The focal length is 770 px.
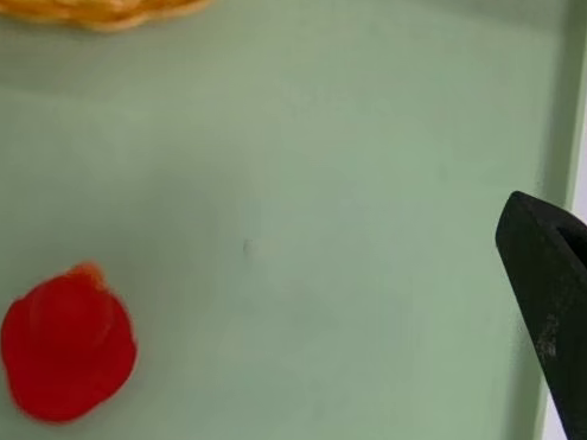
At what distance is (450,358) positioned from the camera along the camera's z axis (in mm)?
288

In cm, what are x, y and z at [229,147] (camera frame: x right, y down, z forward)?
(-2.5, -2.7, 29.3)

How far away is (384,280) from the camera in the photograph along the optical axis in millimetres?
291

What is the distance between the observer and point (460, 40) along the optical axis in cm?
31.9

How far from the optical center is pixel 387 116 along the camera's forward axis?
0.307 meters

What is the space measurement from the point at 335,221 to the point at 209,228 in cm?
4.6

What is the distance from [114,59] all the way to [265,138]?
2.58 inches

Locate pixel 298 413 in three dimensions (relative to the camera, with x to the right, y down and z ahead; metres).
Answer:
(0.001, 0.068, 0.274)

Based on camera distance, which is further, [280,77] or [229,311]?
[280,77]

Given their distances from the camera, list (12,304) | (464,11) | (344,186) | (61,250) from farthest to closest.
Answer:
(464,11)
(344,186)
(61,250)
(12,304)

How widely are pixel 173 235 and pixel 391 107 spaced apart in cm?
9.7

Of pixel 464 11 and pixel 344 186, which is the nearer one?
pixel 344 186

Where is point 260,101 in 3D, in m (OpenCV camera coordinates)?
(-0.014, -0.045, 0.299)

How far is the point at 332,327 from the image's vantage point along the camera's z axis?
28.3cm

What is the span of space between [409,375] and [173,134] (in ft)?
0.402

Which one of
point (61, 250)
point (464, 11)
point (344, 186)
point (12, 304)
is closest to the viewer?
point (12, 304)

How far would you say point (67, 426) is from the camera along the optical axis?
0.845ft

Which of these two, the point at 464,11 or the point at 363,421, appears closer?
the point at 363,421

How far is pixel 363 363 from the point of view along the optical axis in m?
0.282

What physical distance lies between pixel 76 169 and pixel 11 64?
0.163 ft

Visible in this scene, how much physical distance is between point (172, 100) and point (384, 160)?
0.272 ft

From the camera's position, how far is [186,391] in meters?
0.268

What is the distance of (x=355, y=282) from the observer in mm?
289
